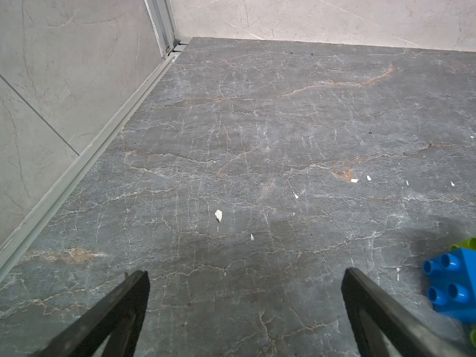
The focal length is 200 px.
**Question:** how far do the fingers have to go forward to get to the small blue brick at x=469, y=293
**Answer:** 8 millimetres

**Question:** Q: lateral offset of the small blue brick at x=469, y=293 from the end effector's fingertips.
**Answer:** 126 millimetres to the right

